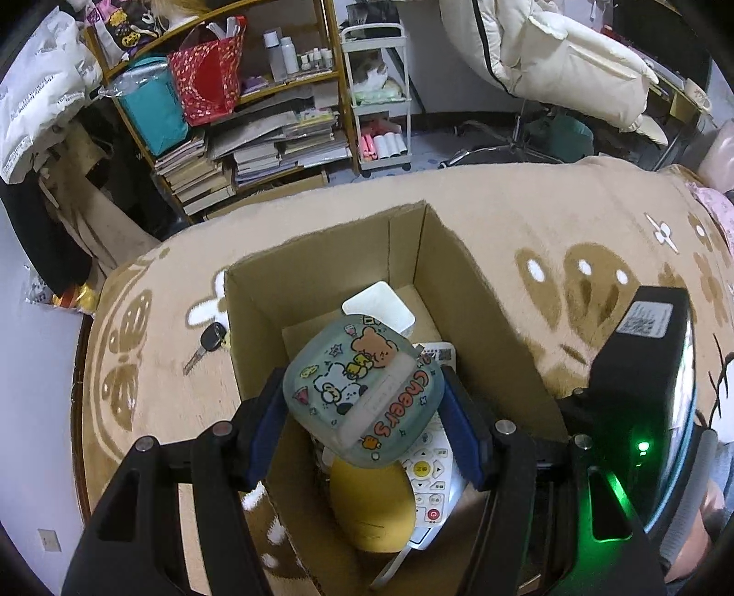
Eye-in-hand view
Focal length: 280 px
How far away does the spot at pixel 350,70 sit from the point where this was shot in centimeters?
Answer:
roughly 65.1 centimeters
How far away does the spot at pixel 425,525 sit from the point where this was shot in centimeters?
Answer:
roughly 14.2 centimeters
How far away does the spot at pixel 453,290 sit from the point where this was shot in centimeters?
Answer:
roughly 19.0 centimeters
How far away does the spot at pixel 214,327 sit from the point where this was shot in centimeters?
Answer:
roughly 26.3 centimeters
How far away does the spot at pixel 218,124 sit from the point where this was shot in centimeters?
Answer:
roughly 72.5 centimeters
